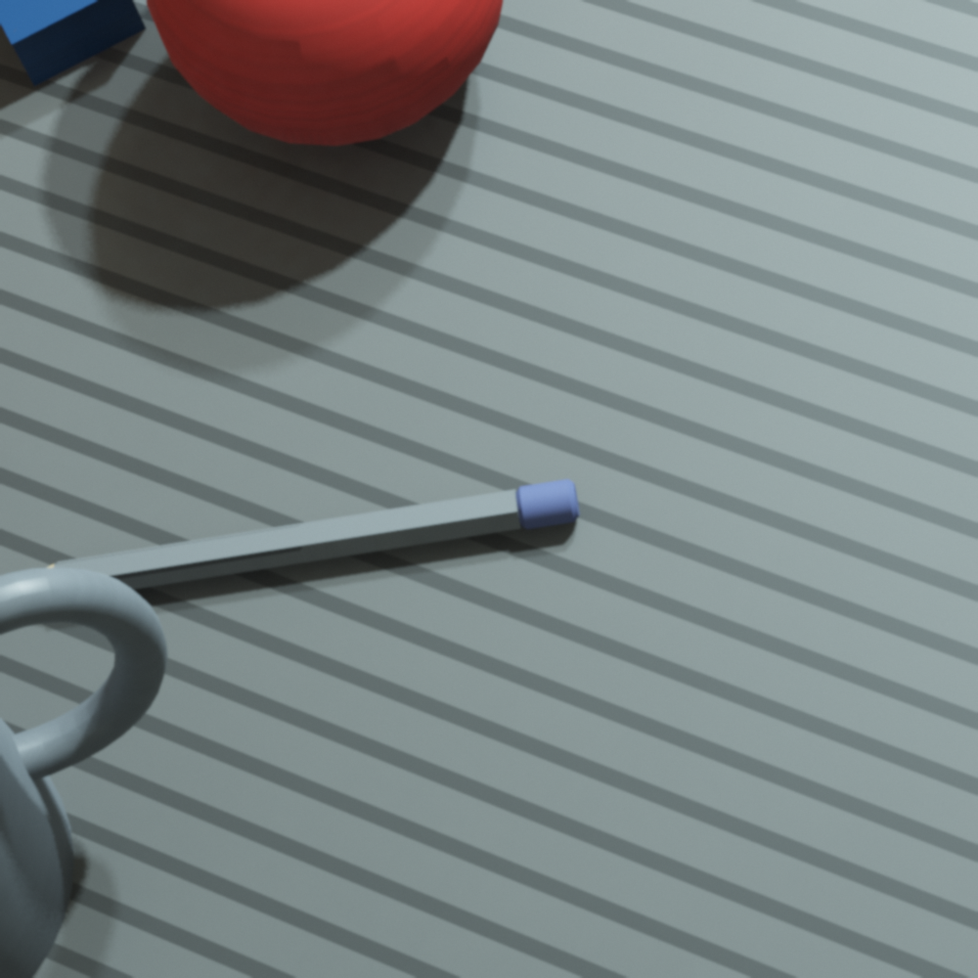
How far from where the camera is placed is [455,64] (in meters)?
0.679

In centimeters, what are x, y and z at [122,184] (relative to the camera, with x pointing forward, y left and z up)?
(72.0, 8.0, 6.6)

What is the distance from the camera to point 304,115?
676mm

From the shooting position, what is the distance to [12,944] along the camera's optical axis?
635 millimetres

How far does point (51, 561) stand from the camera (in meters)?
0.687

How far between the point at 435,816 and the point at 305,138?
5.70 inches

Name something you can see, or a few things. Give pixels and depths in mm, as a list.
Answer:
- pencil [338, 536]: 670 mm

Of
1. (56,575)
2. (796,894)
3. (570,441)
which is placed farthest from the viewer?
(570,441)

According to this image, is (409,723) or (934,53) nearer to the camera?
(409,723)

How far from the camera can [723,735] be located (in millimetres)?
650

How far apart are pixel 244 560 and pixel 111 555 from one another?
0.092 feet

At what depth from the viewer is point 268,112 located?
677 millimetres

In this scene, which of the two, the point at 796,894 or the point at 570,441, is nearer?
the point at 796,894

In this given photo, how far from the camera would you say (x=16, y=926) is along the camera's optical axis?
63.3 cm

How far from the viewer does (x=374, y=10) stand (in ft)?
2.163

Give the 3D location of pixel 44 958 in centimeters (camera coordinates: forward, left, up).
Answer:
(65.2, 8.8, -9.3)

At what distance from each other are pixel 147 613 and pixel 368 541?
0.077 m
